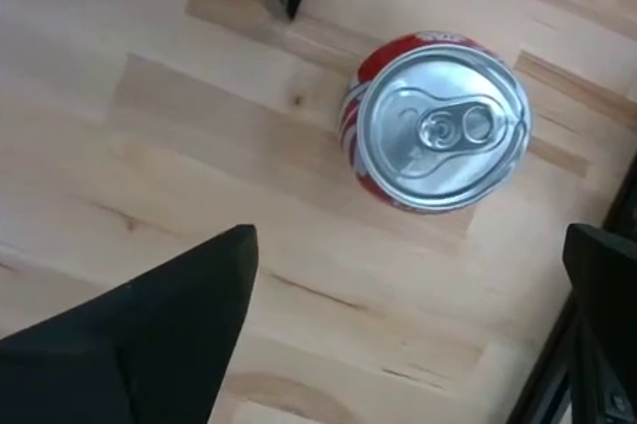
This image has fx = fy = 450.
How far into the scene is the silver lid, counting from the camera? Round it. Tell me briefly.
I'd estimate 6 inches.

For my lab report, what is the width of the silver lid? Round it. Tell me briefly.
Probably around 2 inches.

